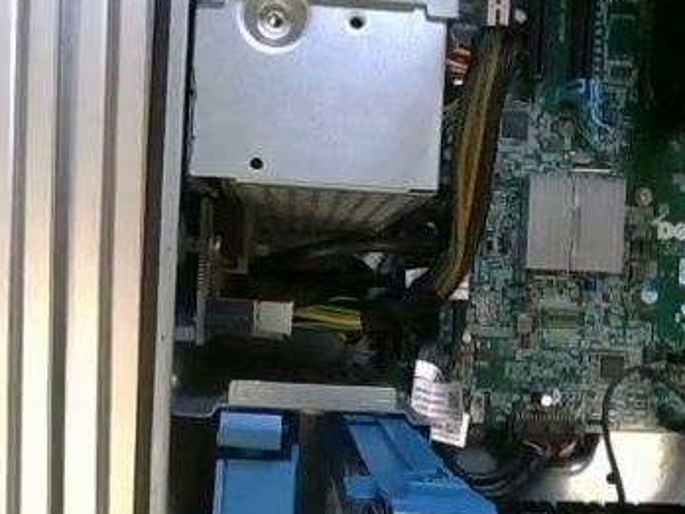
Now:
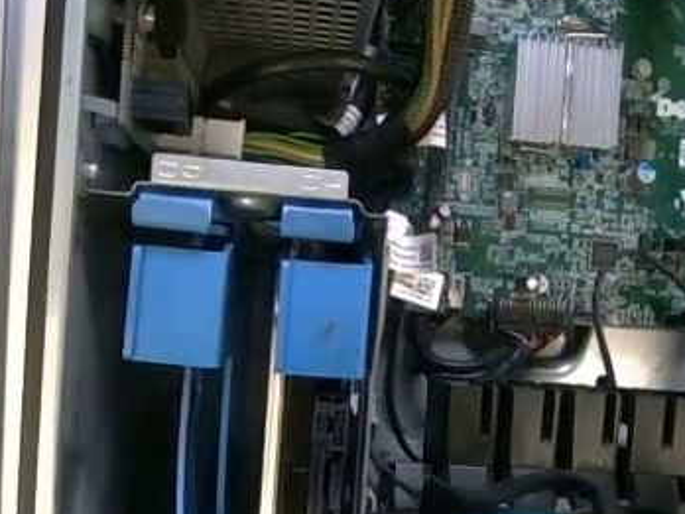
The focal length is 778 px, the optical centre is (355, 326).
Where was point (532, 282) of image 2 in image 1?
[546, 398]
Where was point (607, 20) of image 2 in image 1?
[610, 153]
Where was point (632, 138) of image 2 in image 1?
[636, 260]
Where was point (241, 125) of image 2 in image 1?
[290, 304]
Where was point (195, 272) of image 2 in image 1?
[269, 480]
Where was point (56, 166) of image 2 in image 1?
[154, 408]
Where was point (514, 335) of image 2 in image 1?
[531, 446]
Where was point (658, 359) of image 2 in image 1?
[662, 460]
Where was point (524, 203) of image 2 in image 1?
[537, 324]
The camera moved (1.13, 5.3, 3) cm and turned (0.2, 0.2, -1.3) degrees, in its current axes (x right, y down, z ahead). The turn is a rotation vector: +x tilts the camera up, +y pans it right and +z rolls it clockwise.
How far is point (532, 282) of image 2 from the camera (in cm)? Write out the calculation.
Same point in image 1: (546, 398)
Lens distortion: small
Corrected for the turn = (546, 398) rotated by (-0.2, -0.2, 1.3) degrees = (541, 405)
Parallax in y = 405 - 282 = 123 px
Pixels from centre = 405 - 326 = 79 px
Depth = (focal length * move down - pixels from centre * move ahead) / parallax = (778 * 5.3 - 79 * 3) / 123 = (4123.4 - 237) / 123 = 3886.4 / 123 = 31.6 cm
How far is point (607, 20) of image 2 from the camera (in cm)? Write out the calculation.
Same point in image 1: (610, 153)
Lens distortion: small
Corrected for the turn = (610, 153) rotated by (-0.2, -0.2, 1.3) degrees = (611, 162)
Parallax in y = 162 - 20 = 142 px
Pixels from centre = 162 - 326 = -164 px
Depth = (focal length * move down - pixels from centre * move ahead) / parallax = (778 * 5.3 - (-164) * 3) / 142 = (4123.4 - (-492)) / 142 = 4615.4 / 142 = 32.5 cm
